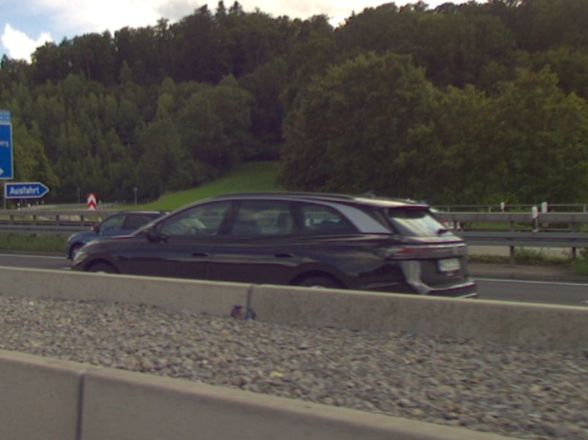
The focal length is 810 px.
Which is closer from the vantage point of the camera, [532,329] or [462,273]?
[532,329]

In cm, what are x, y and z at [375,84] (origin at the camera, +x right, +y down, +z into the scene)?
(417, -709, 4472)

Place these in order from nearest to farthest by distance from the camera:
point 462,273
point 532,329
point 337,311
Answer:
1. point 532,329
2. point 337,311
3. point 462,273

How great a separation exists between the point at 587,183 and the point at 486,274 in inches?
1298

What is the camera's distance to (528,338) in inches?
188

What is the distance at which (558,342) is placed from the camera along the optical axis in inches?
183

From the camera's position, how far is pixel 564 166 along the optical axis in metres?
39.3

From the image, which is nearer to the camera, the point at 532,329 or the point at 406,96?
the point at 532,329

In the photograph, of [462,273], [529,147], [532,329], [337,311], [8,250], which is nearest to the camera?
[532,329]

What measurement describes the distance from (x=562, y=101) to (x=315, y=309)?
1507 inches

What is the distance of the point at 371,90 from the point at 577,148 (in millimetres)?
10691

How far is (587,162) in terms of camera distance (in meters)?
38.3

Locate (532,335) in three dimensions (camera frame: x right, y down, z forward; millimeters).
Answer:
(1267, 609, 4748)

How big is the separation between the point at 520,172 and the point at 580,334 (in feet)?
120

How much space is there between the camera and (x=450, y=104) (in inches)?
1703

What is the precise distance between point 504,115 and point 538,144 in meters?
2.23

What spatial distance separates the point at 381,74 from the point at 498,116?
6299 millimetres

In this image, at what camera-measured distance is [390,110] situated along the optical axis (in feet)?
143

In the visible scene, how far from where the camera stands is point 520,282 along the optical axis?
7.06m

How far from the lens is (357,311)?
5.32 metres

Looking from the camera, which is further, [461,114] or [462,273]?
[461,114]

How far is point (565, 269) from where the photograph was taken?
22.6 ft

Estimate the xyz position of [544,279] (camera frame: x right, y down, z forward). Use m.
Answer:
(2.02, 0.47, 7.18)
